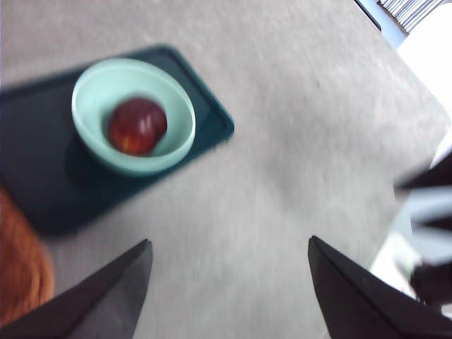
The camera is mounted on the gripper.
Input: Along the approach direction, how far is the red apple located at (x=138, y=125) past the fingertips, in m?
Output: 0.217 m
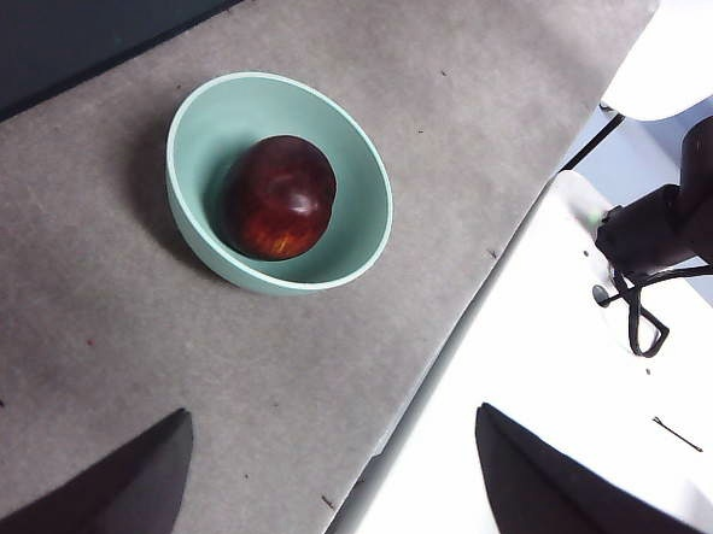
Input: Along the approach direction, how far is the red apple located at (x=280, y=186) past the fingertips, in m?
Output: 0.160 m
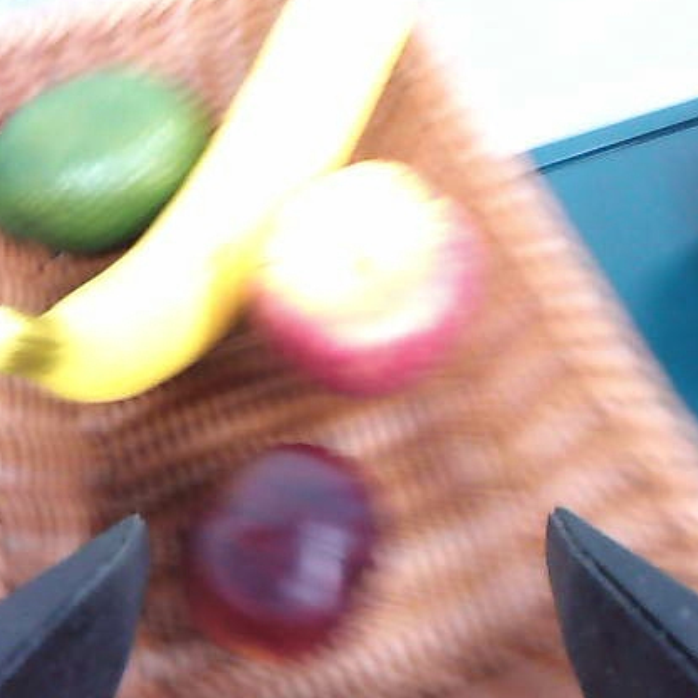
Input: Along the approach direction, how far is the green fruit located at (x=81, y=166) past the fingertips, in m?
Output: 0.152 m
